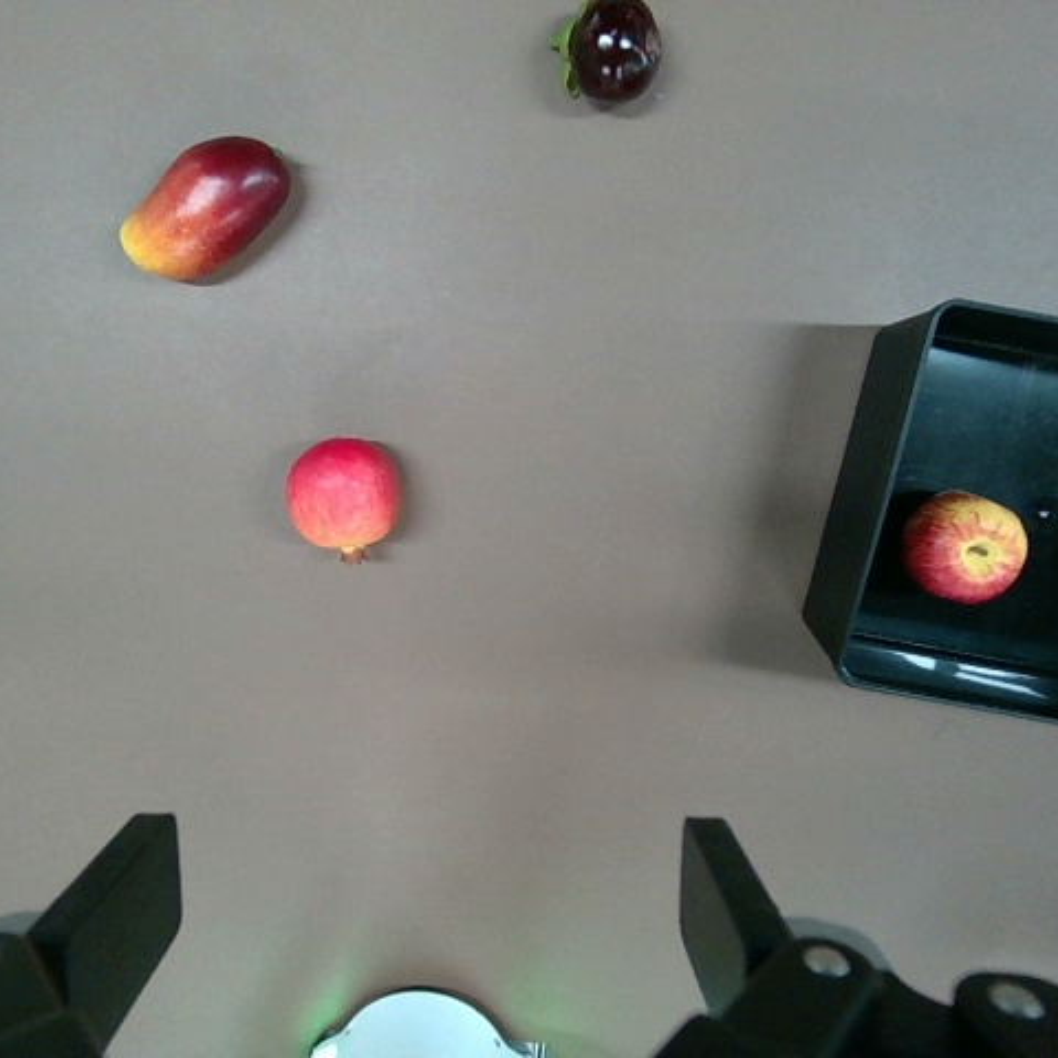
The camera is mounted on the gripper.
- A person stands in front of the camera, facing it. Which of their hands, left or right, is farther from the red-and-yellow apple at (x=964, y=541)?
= right
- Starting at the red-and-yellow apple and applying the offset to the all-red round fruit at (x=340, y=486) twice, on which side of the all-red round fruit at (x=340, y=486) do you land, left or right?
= left
